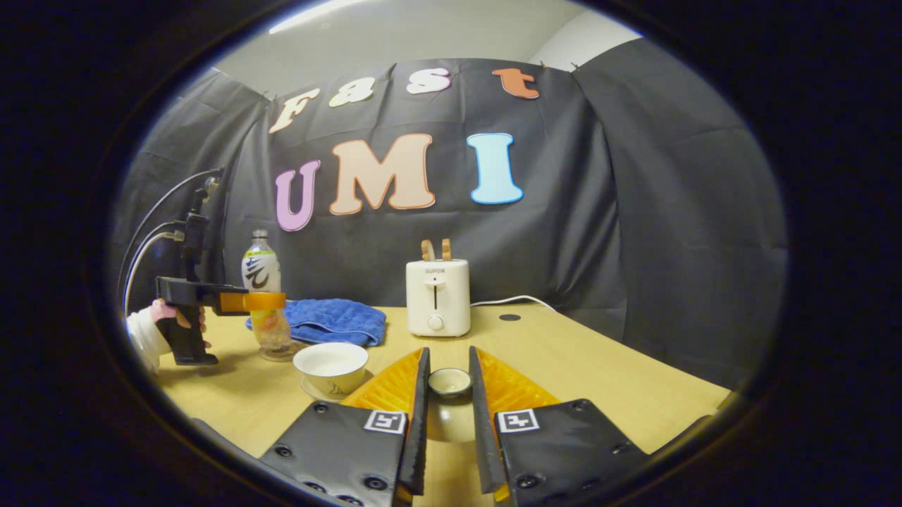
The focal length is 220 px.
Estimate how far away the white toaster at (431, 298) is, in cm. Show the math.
True size: about 13.7 cm
Endpoints: (407, 299), (469, 297)
Size in the image = sqrt((469 - 407)^2 + (299 - 297)^2) = 62 px
Distance from the camera = focal length * true size / size in the image = 220 * 13.7 / 62 = 48.6 cm
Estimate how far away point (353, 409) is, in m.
0.063
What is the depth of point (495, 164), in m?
0.755
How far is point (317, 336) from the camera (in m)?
0.375
